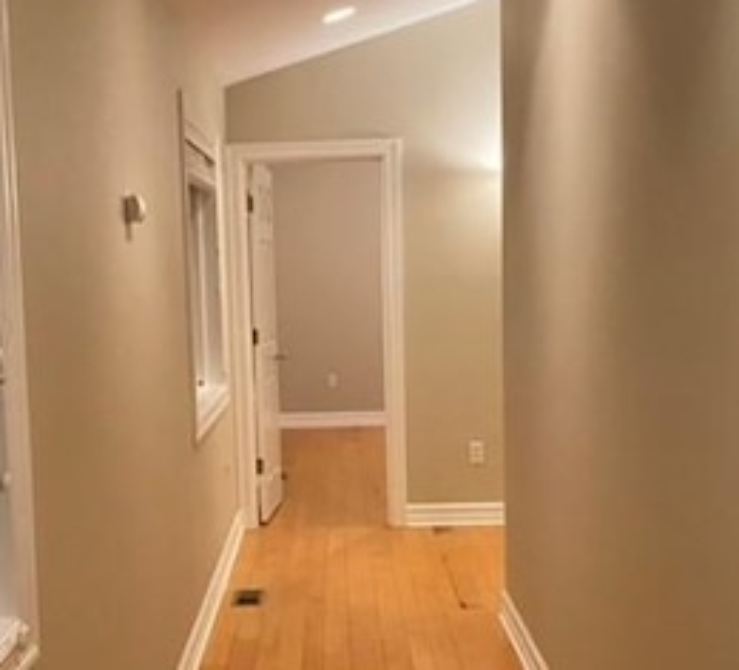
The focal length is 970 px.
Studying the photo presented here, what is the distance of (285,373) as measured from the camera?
9067 millimetres

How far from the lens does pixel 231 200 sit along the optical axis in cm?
542

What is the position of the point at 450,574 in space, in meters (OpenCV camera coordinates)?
(0.39, 1.18, 4.66)

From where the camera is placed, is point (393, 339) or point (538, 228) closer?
point (538, 228)

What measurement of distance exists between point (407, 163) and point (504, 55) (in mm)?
1640

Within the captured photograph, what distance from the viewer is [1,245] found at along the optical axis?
1.55 metres

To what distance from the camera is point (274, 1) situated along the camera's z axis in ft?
13.1

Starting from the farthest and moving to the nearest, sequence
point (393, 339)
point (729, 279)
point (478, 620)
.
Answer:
point (393, 339) > point (478, 620) > point (729, 279)

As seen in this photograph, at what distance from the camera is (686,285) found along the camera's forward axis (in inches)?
74.1

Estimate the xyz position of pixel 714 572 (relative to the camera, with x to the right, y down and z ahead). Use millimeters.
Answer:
(615, 428, 1737)

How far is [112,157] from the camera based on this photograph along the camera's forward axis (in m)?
2.52

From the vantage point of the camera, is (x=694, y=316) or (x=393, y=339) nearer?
(x=694, y=316)

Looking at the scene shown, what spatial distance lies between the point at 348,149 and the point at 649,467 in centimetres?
368

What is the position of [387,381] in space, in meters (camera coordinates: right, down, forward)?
(0.10, 0.28, 5.49)

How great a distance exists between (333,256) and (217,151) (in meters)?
3.93

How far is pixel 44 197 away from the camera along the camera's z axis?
1855mm

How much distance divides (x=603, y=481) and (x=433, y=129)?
338 centimetres

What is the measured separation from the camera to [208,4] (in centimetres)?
376

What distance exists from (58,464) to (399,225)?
12.3 ft

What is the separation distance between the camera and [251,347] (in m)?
5.56

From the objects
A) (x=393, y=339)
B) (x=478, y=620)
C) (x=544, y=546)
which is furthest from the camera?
(x=393, y=339)

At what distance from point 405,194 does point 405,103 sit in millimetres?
505

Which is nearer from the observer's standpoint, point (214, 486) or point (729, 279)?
point (729, 279)
